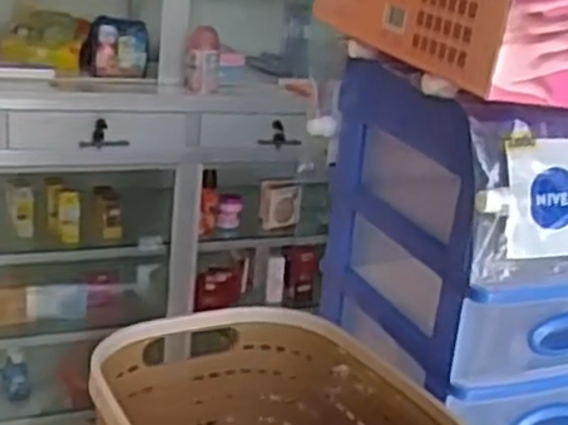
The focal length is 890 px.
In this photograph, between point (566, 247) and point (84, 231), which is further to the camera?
point (84, 231)

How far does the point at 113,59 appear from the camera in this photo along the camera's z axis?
188.2 centimetres

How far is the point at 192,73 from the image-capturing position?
71.37 inches

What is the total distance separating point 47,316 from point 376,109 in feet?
4.846

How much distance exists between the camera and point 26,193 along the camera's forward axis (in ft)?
5.875

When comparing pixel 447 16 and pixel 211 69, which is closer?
pixel 447 16

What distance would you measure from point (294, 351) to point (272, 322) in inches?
0.95

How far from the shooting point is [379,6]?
483mm

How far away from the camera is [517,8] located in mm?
377

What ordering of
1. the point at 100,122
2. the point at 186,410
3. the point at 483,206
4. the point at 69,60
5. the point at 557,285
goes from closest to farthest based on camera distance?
the point at 483,206 → the point at 557,285 → the point at 186,410 → the point at 100,122 → the point at 69,60

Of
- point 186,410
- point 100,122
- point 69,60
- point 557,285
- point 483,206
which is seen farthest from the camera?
point 69,60

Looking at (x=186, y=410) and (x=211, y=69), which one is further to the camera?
(x=211, y=69)

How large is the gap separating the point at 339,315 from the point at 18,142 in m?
1.191

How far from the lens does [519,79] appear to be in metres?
0.391

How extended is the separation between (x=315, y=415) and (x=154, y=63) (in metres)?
1.400

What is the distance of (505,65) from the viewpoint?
1.263 feet

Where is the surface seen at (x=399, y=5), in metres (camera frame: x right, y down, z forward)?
(0.060, -0.107, 0.457)

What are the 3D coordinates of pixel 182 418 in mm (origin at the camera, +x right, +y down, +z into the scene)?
(-64, 131, 573)

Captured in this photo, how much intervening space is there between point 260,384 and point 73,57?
146.2 centimetres

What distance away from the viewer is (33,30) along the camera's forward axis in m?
1.879

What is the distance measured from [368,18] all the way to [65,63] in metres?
1.510

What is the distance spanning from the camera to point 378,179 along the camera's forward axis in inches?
21.65

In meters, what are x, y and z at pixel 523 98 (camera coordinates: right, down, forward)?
(0.109, -0.052, 0.395)
